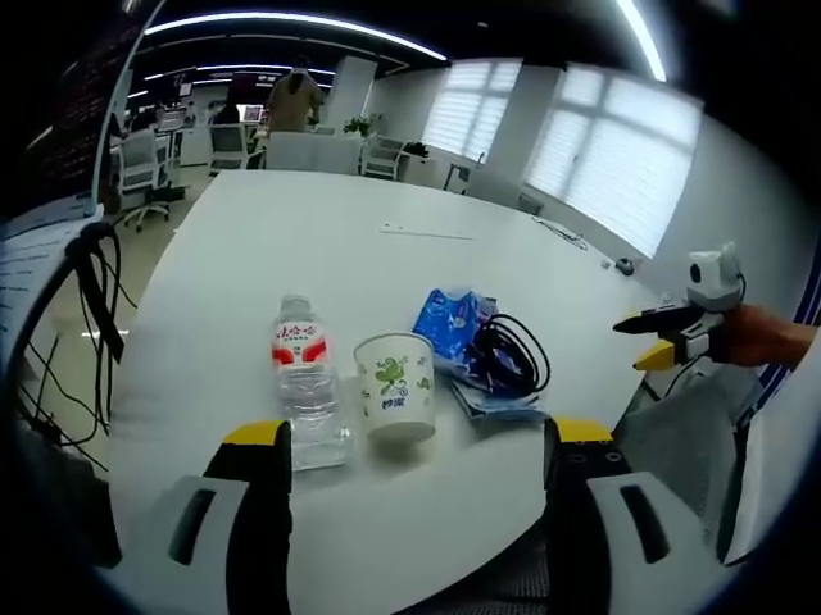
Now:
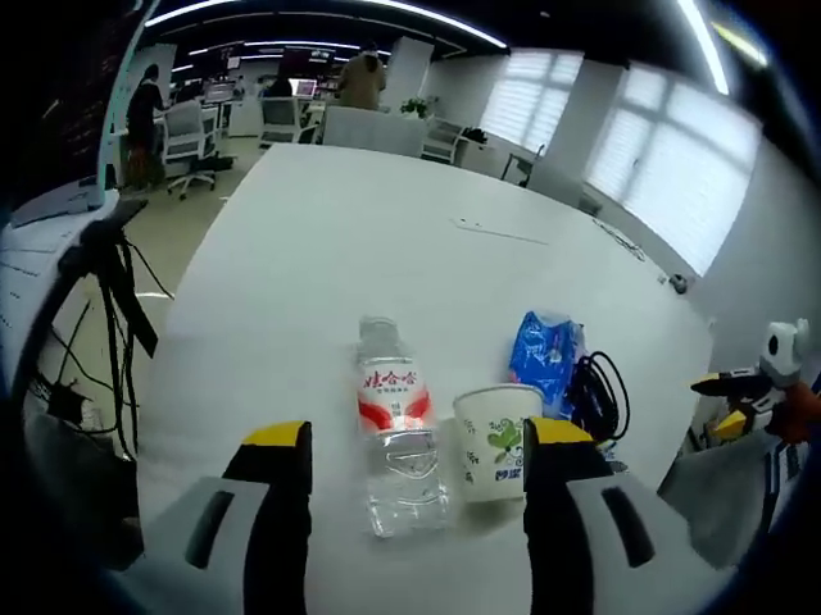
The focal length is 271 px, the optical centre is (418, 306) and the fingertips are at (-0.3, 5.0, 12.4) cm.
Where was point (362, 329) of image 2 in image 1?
[282, 305]
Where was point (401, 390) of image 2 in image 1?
[302, 338]
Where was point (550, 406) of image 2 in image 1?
[451, 360]
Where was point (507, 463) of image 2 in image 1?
[391, 393]
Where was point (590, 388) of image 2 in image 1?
[504, 351]
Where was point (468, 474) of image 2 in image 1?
[364, 409]
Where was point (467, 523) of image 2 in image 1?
[375, 461]
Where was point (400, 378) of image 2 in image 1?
[302, 330]
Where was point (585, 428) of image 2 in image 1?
[492, 380]
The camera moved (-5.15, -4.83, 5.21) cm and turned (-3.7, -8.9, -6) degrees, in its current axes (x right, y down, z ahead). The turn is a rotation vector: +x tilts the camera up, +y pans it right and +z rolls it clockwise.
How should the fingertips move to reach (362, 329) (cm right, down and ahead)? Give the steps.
Match in image 1: (282, 305)
Lens distortion: small
Without the rotation = (282, 305) rotated by (3.7, 8.9, 6) degrees = (332, 277)
Shift in y = 277 - 329 = -52 px
Pixels from centre = 277 - 306 = -29 px
Depth = (focal length · move down - pixels from centre · move ahead) / shift = (271 · (-4.83) - (-29) · 5.21) / (-52) = (-1308.93 - (-151.09)) / (-52) = -1157.84 / (-52) = 22.3 cm
Right of the camera = (x - centre x) · depth / focal length = (362 - 418) · 22.3 / 271 = -4.6 cm
Down from the camera = (y - centre y) · depth / focal length = (329 - 306) · 22.3 / 271 = 1.9 cm
From the fingertips = (right, down, depth) - fingertips = (-4.6, 1.9, 22.3) - (-0.3, 5.0, 12.4) = (-4.3, -3.1, 9.9) cm
Between the fingers? no
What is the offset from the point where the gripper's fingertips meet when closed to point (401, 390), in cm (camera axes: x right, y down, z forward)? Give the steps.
Match in image 1: (302, 338)
Lens distortion: small
Without the rotation = (302, 338) rotated by (3.7, 8.9, 6) degrees = (348, 310)
Shift in y = 310 - 390 = -80 px
Pixels from centre = 310 - 306 = 4 px
Depth = (focal length · move down - pixels from centre · move ahead) / shift = (271 · (-4.83) - 4 · 5.21) / (-80) = (-1308.93 - 20.84) / (-80) = -1329.77 / (-80) = 16.6 cm
Right of the camera ≈ -1.1 cm
Down from the camera ≈ 5.4 cm
From the fingertips = (right, down, depth) - fingertips = (-1.1, 5.4, 16.6) - (-0.3, 5.0, 12.4) = (-0.8, 0.4, 4.2) cm
Between the fingers? no
